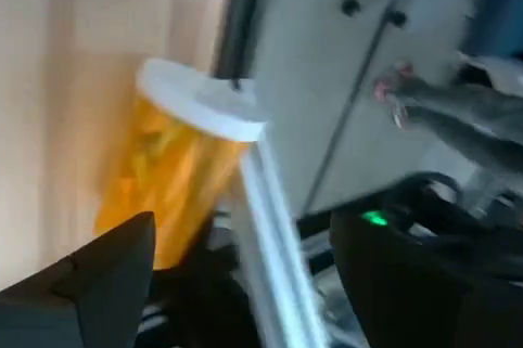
<question>Would the hand remain short of the white cap seen at (198, 98) following a 6.8 centimetres forward move along its axis?
A) No B) Yes</question>
<answer>A</answer>
<question>For alignment with the white cap seen at (198, 98), would you move the gripper left or right?
A) right B) left</question>
<answer>B</answer>
<question>From the end effector's own viewpoint, up or down to point at the white cap seen at (198, 98)?
A) up B) down</question>
<answer>A</answer>
